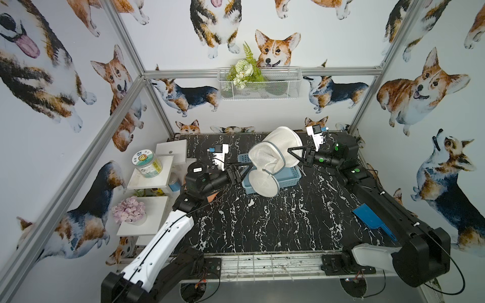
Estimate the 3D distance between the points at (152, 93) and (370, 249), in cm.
116.4
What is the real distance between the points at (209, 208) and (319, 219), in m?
0.526
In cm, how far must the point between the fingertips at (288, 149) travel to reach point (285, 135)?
5.9
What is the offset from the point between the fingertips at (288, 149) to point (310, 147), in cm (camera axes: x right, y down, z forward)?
6.5, -0.8, -5.5
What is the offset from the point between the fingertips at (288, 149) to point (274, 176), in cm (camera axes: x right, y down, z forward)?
-4.5, 11.1, 6.1
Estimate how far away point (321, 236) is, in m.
0.830
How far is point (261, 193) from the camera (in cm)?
87.1
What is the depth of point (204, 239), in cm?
82.6
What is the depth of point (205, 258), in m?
0.783
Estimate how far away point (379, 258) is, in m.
0.543
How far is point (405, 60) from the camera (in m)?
0.838
